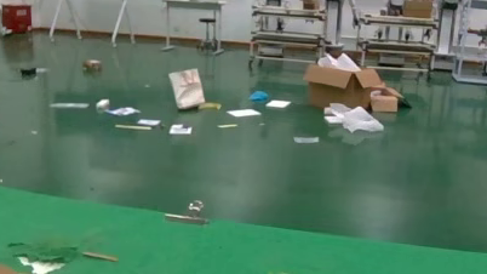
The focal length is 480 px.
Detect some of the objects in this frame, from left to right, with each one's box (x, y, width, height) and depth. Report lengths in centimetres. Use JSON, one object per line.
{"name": "red toolbox", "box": [2, 4, 29, 29], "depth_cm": 680.5}
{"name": "white paper bag", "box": [168, 69, 37, 41], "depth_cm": 432.7}
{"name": "black stool", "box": [197, 18, 20, 34], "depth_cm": 702.6}
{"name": "open cardboard box", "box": [304, 64, 79, 44], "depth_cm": 443.2}
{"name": "crumpled white paper", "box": [325, 103, 59, 30], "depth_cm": 397.7}

